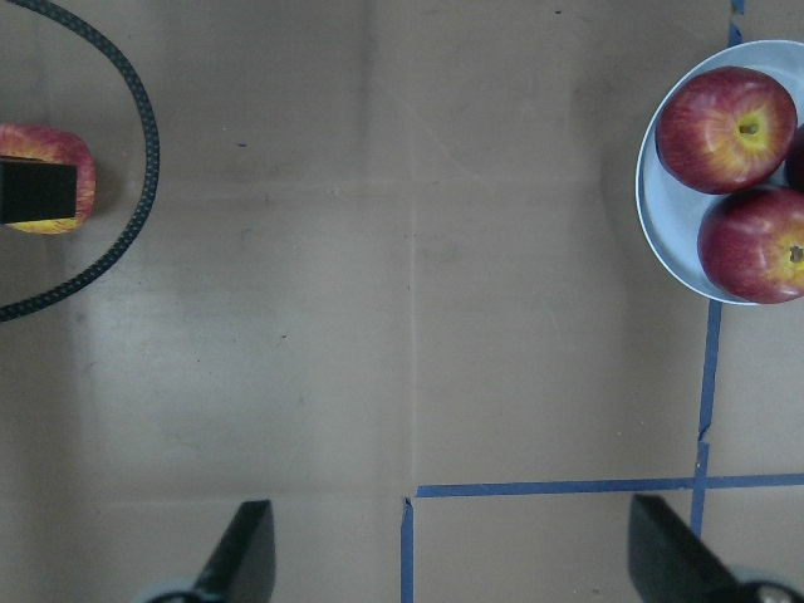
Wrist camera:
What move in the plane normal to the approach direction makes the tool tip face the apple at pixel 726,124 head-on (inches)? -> right 7.2in, then up 5.8in
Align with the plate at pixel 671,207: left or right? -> right
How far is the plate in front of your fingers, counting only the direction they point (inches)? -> approximately 10.8in
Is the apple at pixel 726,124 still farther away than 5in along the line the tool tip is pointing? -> yes
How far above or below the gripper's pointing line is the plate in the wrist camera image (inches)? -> up 4.0in
